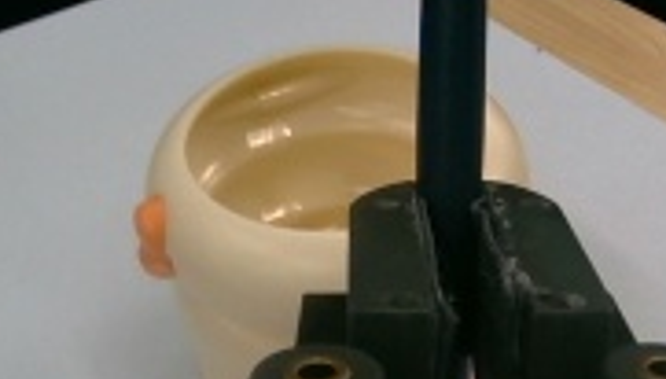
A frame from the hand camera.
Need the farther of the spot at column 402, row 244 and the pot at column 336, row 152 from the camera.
The pot at column 336, row 152.
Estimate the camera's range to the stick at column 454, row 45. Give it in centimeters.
About 8.5 centimeters.
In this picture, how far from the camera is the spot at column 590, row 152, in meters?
About 0.352 meters.
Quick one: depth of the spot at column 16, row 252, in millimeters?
About 333 millimeters.
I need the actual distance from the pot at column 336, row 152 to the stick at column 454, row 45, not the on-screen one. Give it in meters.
About 0.171 meters.
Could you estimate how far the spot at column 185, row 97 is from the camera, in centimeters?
About 41.0 centimeters.
